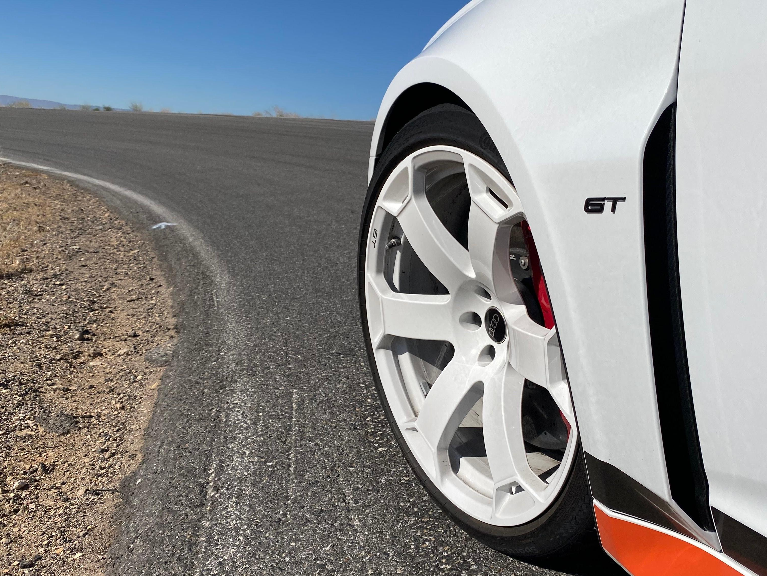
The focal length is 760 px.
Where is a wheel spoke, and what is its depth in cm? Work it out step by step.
Position in the image: (506, 432)
Edge pixels: (498, 370), (535, 496)
Size in the image = √((535 − 498)² + (496 − 370)²) = 131 px
Physical size ≈ 19.9 cm
Depth = focal length × physical size ÷ size in the image = 760 × 19.9 ÷ 131 = 115.5 cm
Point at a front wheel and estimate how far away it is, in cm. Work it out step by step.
Position in the image: (469, 341)
Edge pixels: (411, 123), (527, 556)
Size in the image = √((527 − 411)² + (556 − 123)²) = 448 px
Physical size ≈ 74.0 cm
Depth = focal length × physical size ÷ size in the image = 760 × 74.0 ÷ 448 = 125.5 cm
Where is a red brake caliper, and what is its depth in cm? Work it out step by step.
Position in the image: (541, 294)
Edge pixels: (524, 220), (570, 433)
Size in the image = √((570 − 524)² + (433 − 220)²) = 218 px
Physical size ≈ 33.5 cm
Depth = focal length × physical size ÷ size in the image = 760 × 33.5 ÷ 218 = 116.8 cm
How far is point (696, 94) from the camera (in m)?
0.76
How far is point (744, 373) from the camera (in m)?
0.73
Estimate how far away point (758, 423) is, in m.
0.72
